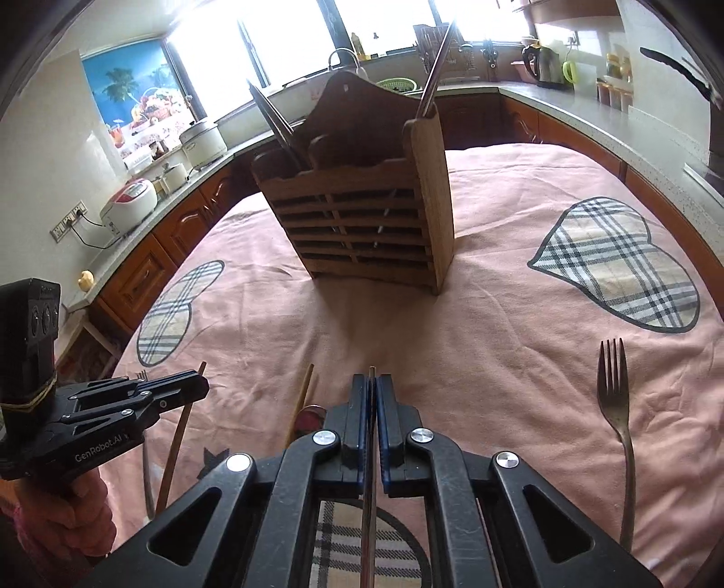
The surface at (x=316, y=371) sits 20.1 centimetres from the camera.
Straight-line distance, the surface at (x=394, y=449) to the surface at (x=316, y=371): 13.6 centimetres.
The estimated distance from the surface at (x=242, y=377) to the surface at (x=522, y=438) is 21.4 centimetres.
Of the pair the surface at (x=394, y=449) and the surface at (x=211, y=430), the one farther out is the surface at (x=211, y=430).
